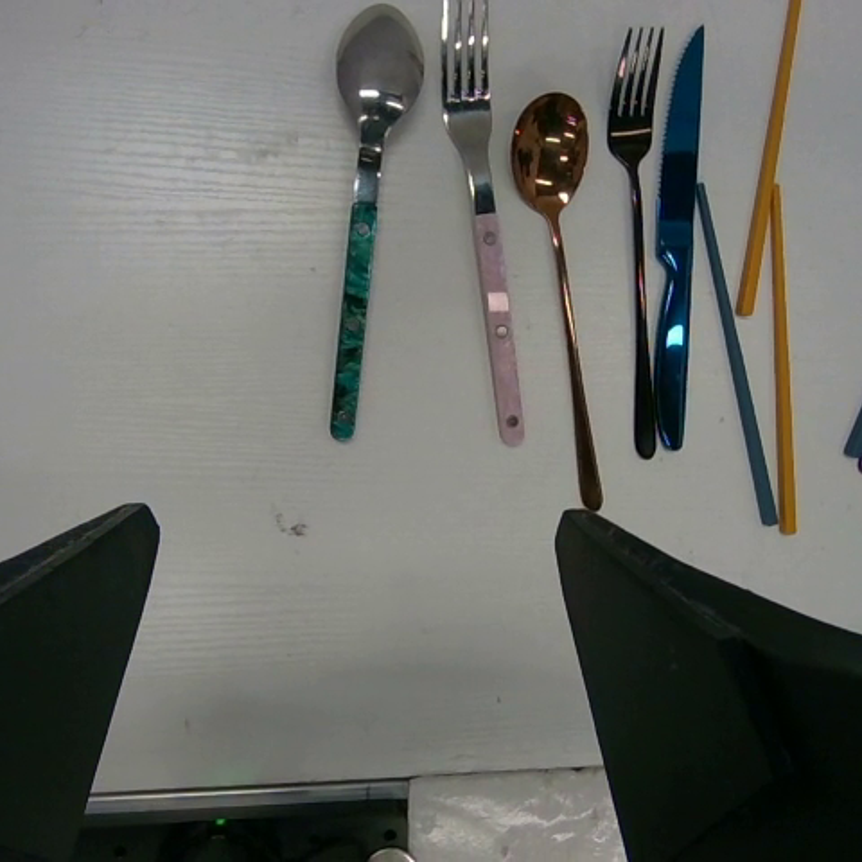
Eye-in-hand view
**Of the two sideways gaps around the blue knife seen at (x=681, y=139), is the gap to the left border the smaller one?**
no

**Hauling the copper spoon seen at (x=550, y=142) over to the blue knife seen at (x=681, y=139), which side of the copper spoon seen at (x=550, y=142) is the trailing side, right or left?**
left

